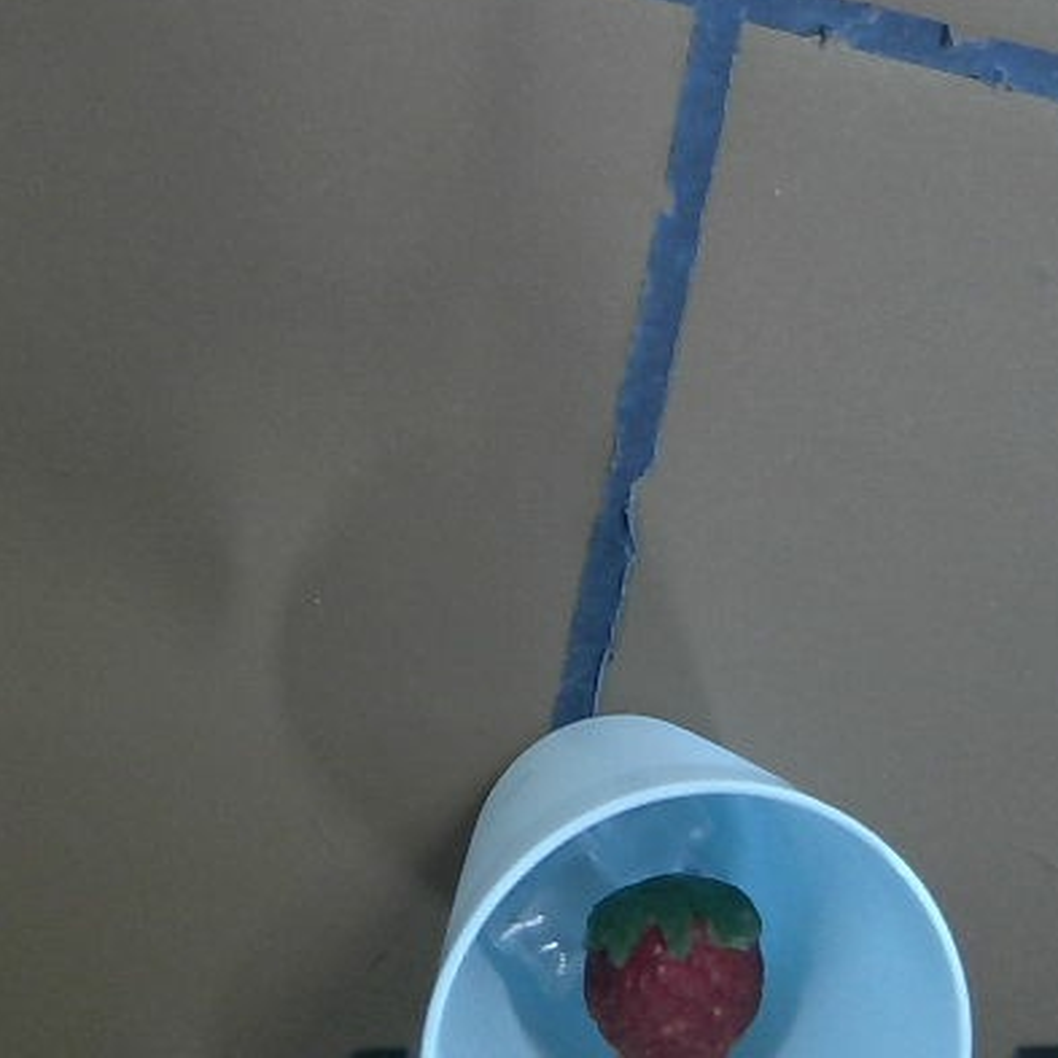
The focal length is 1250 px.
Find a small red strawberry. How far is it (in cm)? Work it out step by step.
Pixel: (674, 957)
Edge pixels: (585, 966), (763, 966)
Span in the image = 763 − 585 = 178 px
True span ≈ 3.3 cm
Distance from the camera = focal length × true span / span in the image = 1250 × 3.3 / 178 = 23.2 cm
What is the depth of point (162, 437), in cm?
23.8
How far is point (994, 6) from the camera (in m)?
0.262
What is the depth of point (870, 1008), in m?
0.199
